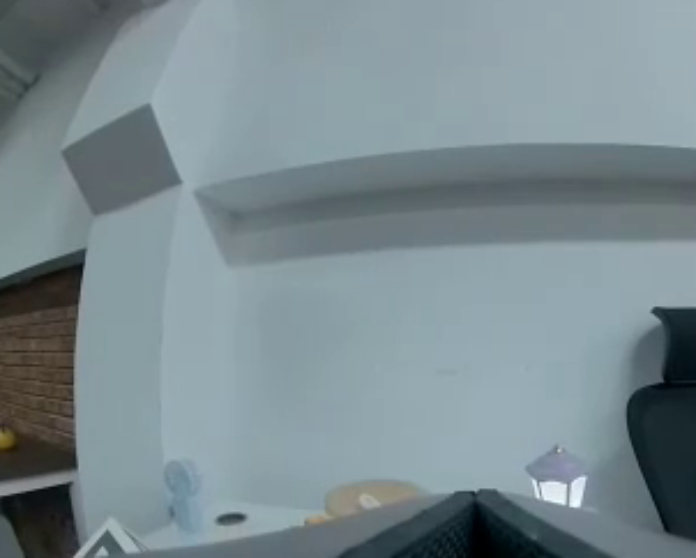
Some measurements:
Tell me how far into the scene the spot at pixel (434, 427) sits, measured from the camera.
about 68.9 centimetres
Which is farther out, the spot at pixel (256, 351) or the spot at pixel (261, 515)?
the spot at pixel (256, 351)
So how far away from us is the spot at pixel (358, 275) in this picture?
about 84.0 centimetres
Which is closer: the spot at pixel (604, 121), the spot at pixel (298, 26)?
the spot at pixel (604, 121)
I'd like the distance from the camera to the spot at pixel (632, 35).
about 58.4 centimetres
